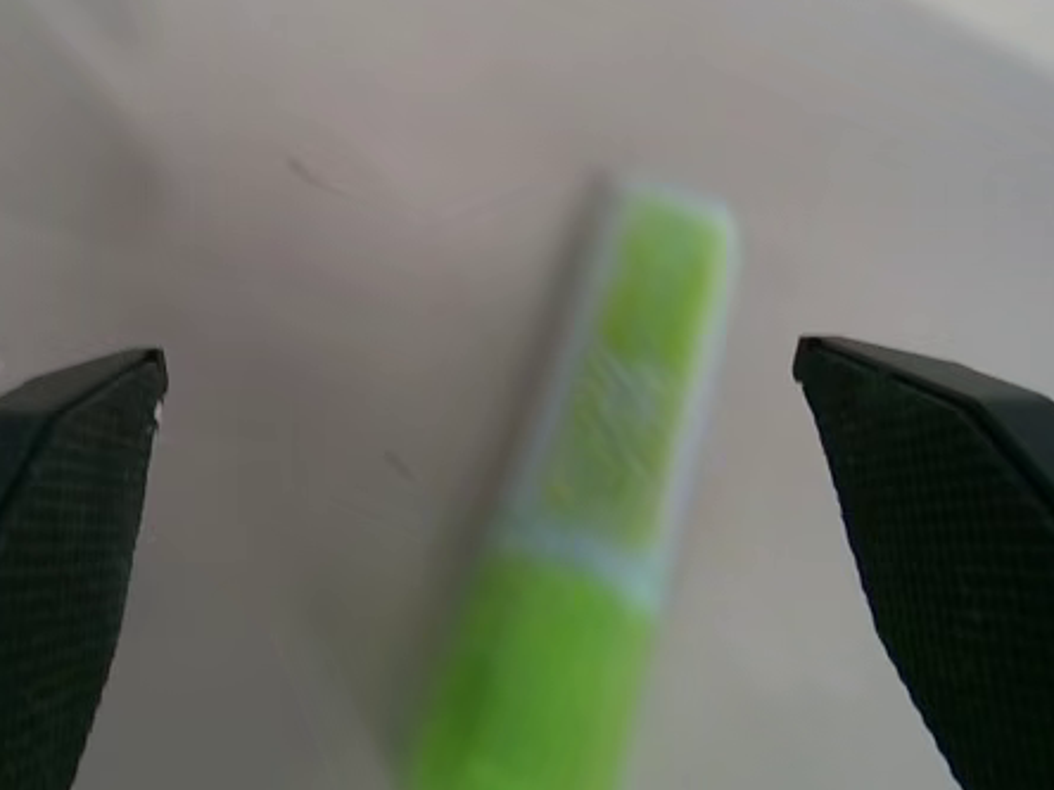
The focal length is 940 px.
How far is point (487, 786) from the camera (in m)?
0.135
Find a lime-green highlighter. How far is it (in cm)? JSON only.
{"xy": [513, 760], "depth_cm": 13.7}
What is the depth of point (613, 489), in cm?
16.5
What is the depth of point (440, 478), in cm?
16.3
